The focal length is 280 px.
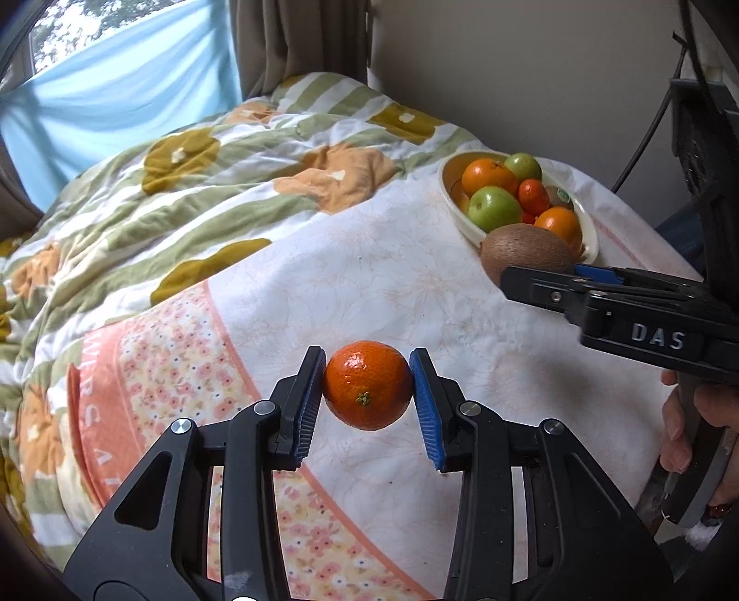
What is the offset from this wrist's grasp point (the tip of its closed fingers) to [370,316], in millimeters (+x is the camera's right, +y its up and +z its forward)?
(2, 10, 81)

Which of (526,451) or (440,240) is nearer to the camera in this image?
(526,451)

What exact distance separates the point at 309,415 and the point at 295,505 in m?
0.10

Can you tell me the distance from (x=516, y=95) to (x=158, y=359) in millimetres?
1083

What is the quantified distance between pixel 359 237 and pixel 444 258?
0.08m

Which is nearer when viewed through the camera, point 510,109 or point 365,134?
point 365,134

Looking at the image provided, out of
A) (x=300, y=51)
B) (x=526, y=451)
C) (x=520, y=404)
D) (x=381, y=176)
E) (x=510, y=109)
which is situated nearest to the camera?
(x=526, y=451)

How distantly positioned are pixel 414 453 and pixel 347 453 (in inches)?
1.65

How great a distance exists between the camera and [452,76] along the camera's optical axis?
0.83 meters

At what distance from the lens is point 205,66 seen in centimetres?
81.1

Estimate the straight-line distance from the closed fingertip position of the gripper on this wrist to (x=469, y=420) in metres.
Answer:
0.07

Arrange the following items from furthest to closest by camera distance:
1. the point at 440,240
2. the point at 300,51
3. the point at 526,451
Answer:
the point at 300,51, the point at 440,240, the point at 526,451

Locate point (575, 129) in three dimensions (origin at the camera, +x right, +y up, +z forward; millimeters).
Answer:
(633, 468, 597)

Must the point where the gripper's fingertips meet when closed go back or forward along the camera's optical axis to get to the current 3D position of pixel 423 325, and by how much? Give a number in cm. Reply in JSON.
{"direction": "forward", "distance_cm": 7.8}

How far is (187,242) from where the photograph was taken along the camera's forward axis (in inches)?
18.88

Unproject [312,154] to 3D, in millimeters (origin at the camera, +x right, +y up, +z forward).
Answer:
(-138, 321, 650)

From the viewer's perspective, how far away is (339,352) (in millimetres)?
111

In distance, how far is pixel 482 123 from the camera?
872 mm

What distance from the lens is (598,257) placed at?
26.8 cm

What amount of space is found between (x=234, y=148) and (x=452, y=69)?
32.71 inches

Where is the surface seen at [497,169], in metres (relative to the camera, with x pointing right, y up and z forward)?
(0.132, 0.115, 0.251)

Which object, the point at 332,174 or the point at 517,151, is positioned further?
the point at 517,151

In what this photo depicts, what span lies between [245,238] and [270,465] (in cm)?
49.0

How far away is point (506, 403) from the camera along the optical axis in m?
0.17

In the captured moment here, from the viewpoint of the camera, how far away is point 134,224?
471 mm

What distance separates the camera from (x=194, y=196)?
0.54m

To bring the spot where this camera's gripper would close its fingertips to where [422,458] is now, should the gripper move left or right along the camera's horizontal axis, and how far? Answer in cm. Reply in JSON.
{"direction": "right", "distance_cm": 3.5}
